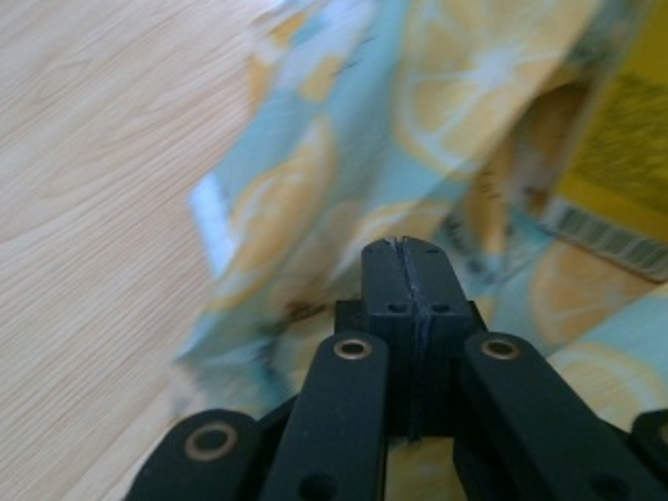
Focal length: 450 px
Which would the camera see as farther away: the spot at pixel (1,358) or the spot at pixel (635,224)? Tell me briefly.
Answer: Farther: the spot at pixel (1,358)
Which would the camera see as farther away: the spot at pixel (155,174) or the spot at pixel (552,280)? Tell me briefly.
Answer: Farther: the spot at pixel (155,174)
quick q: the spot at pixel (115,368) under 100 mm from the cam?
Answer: No.
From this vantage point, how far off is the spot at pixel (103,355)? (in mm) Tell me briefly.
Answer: 160 mm from the camera.
